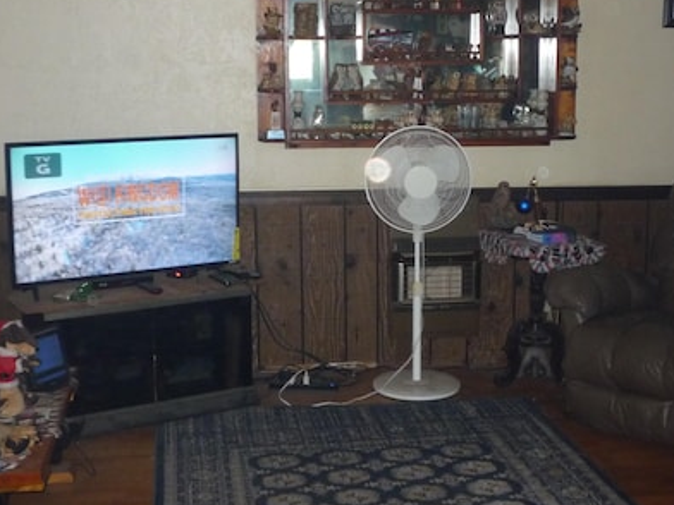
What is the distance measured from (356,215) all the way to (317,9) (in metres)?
0.97

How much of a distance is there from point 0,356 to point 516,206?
2599mm

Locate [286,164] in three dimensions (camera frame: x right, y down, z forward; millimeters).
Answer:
(-236, -413, 4980)

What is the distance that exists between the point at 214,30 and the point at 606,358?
226cm

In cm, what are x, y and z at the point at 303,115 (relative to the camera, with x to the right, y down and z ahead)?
(-15, -63, 495)

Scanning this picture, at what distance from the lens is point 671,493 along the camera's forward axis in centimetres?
369

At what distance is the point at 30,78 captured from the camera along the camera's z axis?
477cm

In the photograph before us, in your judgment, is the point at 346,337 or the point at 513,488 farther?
the point at 346,337

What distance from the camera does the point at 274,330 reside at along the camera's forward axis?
5.07 metres

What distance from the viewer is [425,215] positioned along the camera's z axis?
4.48 m

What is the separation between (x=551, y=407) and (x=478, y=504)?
1.10 m

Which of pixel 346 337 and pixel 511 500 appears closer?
pixel 511 500

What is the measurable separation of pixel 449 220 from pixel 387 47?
3.08 ft

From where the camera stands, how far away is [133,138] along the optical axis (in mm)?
4579

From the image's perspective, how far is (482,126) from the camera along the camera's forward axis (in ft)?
16.6

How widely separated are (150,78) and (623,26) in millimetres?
2251

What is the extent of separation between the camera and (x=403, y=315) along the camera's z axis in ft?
16.3

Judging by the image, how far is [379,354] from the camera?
516 cm

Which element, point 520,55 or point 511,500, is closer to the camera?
point 511,500

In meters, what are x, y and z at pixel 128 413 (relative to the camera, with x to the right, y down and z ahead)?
(-0.84, 0.64, 4.35)

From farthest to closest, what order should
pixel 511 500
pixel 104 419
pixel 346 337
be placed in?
pixel 346 337 → pixel 104 419 → pixel 511 500

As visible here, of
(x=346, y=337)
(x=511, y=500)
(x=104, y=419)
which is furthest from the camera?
(x=346, y=337)

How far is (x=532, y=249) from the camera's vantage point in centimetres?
453
